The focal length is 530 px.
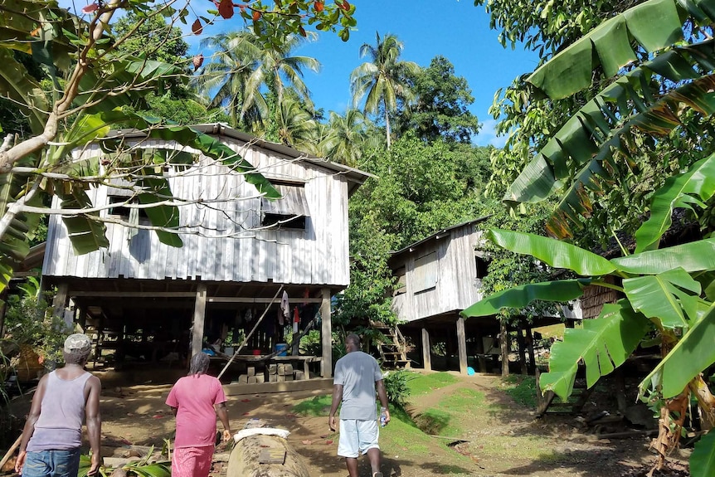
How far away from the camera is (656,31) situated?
195 inches

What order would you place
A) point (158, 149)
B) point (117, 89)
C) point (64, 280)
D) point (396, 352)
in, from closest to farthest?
1. point (117, 89)
2. point (158, 149)
3. point (64, 280)
4. point (396, 352)

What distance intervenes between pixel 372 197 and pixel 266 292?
461 inches

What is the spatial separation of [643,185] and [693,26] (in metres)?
2.65

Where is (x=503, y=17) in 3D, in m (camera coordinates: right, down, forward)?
(2.44, -3.71, 8.83)

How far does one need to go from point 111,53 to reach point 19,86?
110 centimetres

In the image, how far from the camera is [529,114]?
762 cm

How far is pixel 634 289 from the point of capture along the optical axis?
12.9ft

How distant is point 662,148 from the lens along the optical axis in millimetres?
7797

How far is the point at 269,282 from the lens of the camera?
1398 centimetres

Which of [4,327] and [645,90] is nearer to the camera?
[645,90]

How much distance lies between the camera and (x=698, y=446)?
13.5 ft

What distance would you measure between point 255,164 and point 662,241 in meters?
10.0

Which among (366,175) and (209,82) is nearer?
(366,175)

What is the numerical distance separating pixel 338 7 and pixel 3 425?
23.6 ft

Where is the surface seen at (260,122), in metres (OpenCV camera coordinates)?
(-6.16, -7.34, 33.28)

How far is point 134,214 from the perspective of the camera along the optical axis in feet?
41.3

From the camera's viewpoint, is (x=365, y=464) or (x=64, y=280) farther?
(x=64, y=280)

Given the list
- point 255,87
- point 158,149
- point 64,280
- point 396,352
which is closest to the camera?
point 158,149

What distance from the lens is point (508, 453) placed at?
392 inches

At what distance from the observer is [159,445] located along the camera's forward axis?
905 centimetres

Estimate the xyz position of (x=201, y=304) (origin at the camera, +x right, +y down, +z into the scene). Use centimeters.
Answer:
(-402, 171, 1361)

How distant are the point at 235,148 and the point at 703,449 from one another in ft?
41.4
